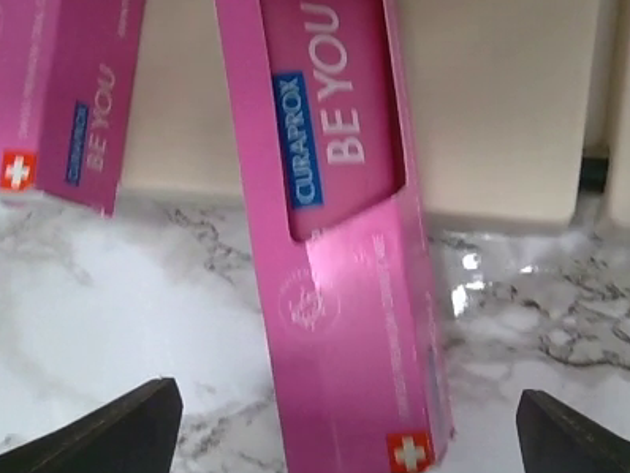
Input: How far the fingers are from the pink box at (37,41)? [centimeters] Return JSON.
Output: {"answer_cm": 12}
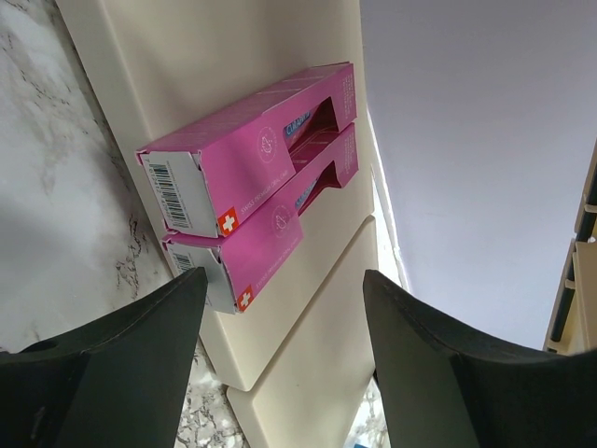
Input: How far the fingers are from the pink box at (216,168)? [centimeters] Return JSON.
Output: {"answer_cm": 5}
